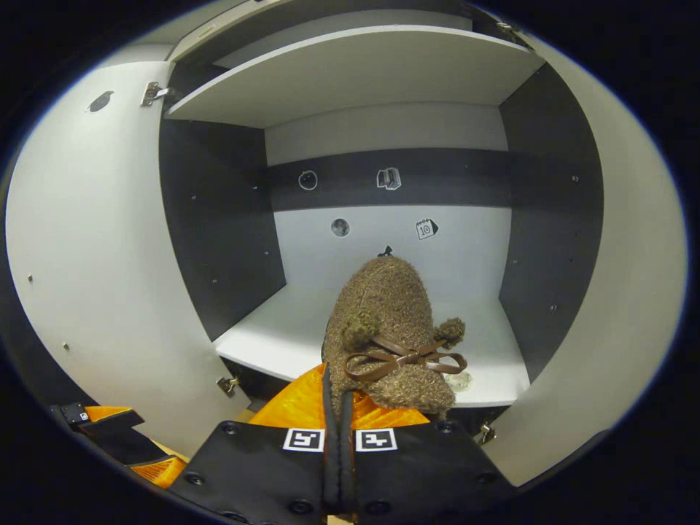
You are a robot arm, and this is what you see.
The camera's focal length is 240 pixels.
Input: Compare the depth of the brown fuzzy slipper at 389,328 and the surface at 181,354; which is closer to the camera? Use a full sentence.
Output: Of the surface at 181,354 and the brown fuzzy slipper at 389,328, the one nearer the lens is the brown fuzzy slipper at 389,328.
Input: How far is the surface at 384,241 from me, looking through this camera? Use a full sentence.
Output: By my estimate, the surface at 384,241 is 44.9 cm from the camera.
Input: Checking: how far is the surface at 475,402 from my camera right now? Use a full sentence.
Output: The estimated depth of the surface at 475,402 from the camera is 18.4 cm.
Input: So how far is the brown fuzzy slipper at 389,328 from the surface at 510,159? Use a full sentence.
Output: The vector from the brown fuzzy slipper at 389,328 to the surface at 510,159 has a length of 39.9 cm.
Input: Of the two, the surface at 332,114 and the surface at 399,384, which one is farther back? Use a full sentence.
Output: Of the surface at 332,114 and the surface at 399,384, the one farther from the camera is the surface at 332,114.
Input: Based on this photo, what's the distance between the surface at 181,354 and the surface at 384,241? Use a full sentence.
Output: The distance of the surface at 181,354 from the surface at 384,241 is about 42.4 cm.
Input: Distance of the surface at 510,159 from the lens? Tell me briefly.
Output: The camera depth at the surface at 510,159 is 29.7 cm.
